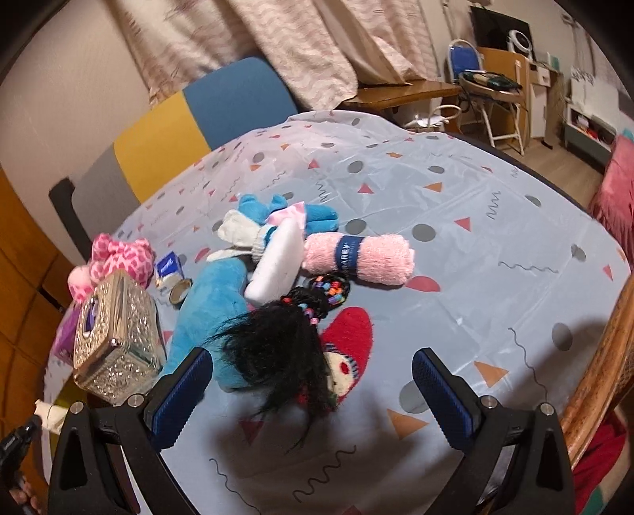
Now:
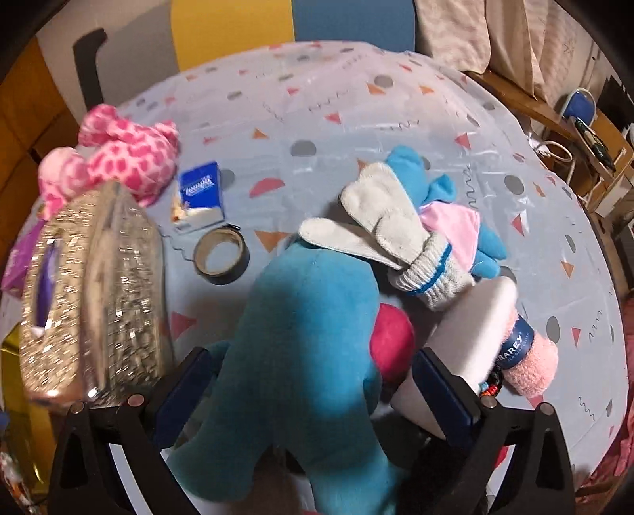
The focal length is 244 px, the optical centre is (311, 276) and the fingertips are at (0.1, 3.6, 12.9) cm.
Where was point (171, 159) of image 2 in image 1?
[149, 258]
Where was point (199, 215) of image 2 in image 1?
[169, 279]
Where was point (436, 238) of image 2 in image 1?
[262, 227]
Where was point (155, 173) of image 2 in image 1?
[141, 267]
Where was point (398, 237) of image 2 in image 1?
[242, 237]
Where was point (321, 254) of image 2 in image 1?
[213, 263]
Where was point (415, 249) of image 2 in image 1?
[253, 237]
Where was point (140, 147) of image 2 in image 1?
[129, 254]
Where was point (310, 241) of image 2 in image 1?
[208, 260]
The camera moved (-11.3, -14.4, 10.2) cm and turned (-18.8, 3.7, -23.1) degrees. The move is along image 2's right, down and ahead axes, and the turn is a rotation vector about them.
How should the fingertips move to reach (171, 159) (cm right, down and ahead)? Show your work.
Match in image 1: (149, 258)
Lens distortion: significant, but it mostly cancels in the depth
Without the rotation = (149, 258) rotated by (18.8, -3.7, 23.1) degrees = (143, 90)
Parallax in y = 90 - 159 = -69 px
Pixels from centre = 90 - 276 = -186 px
Depth = (focal length * move down - pixels from centre * move ahead) / parallax = (244 * (-14.4) - (-186) * 10.2) / (-69) = (-3513.6 - (-1897.2)) / (-69) = -1616.4 / (-69) = 23.4 cm
Right of the camera ~ -16.9 cm
Down from the camera ~ -14.3 cm
From the fingertips = (right, down, depth) - fingertips = (-16.9, -14.3, 23.4) - (0.1, 3.6, 12.9) = (-17.0, -17.9, 10.5) cm
Would closing now pinch that exact spot? no
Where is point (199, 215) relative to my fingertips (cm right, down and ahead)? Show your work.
Match in image 1: (169, 279)
Lens distortion: too large to triangulate
Depth by eye ~ 20.6 cm
Right of the camera ~ -10.5 cm
Down from the camera ~ -5.8 cm
From the fingertips = (right, down, depth) - fingertips = (-10.5, -5.8, 20.6) - (0.1, 3.6, 12.9) = (-10.6, -9.4, 7.7) cm
Would closing now pinch that exact spot? no
